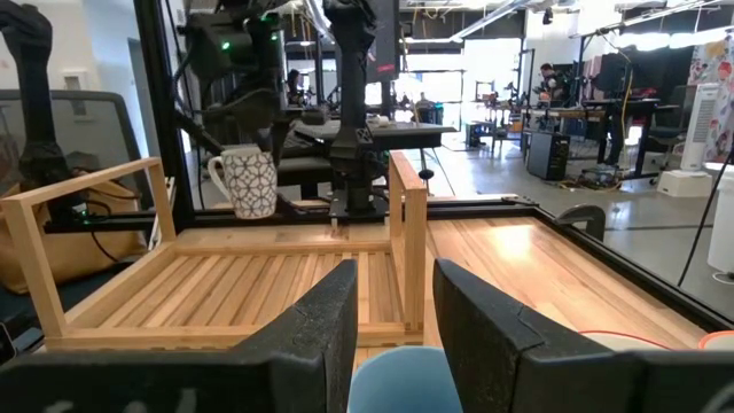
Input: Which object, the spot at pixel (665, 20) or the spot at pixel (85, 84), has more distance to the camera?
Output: The spot at pixel (665, 20)
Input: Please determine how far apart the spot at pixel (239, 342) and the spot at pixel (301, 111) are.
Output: 318mm
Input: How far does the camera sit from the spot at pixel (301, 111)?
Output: 533mm
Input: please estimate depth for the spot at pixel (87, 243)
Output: 785mm
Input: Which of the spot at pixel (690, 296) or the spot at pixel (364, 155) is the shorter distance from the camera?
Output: The spot at pixel (690, 296)
